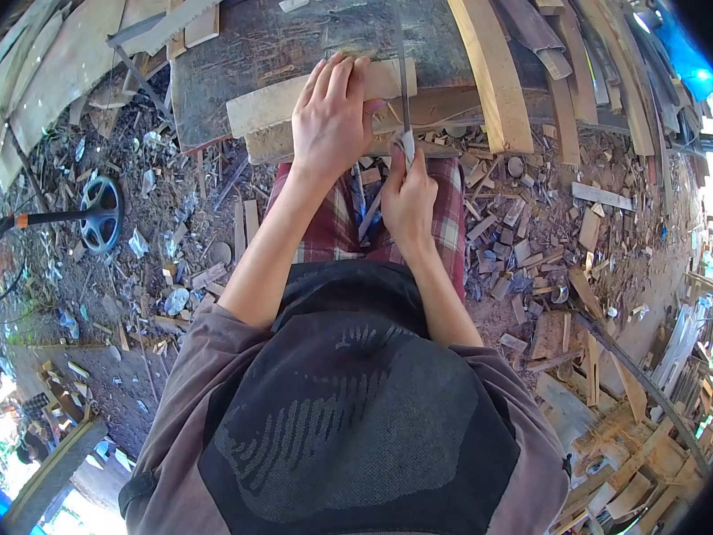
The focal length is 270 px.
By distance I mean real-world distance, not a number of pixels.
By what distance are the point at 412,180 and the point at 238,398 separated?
28.4 centimetres

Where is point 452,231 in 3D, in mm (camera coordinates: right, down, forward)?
(174, -64, 473)

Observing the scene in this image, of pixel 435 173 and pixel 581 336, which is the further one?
pixel 581 336

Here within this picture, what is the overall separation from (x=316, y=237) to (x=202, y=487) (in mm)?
377

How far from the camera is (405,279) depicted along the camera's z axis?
43.6 cm

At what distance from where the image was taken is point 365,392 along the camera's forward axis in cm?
22.9

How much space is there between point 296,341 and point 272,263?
89 millimetres

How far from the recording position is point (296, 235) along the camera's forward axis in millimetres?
296

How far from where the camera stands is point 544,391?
1.154m

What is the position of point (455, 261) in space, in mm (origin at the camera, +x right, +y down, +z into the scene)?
(177, -11, 468)

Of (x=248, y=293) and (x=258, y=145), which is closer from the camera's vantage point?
(x=248, y=293)

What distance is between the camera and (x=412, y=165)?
303 mm

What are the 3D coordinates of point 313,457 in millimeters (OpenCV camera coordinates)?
(-29, 137, 162)

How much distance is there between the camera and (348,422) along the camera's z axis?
0.199 metres

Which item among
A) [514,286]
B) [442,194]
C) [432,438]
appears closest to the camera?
[432,438]

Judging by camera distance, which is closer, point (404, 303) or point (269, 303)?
point (269, 303)

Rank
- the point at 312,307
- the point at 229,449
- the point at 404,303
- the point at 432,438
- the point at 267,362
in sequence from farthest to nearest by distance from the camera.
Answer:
the point at 404,303
the point at 312,307
the point at 267,362
the point at 432,438
the point at 229,449

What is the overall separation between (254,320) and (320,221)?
21.7 centimetres

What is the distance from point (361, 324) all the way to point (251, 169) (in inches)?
34.65

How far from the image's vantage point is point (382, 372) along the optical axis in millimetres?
242

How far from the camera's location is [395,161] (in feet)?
0.998

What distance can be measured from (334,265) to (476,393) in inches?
10.79

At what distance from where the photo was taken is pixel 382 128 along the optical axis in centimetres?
36.8
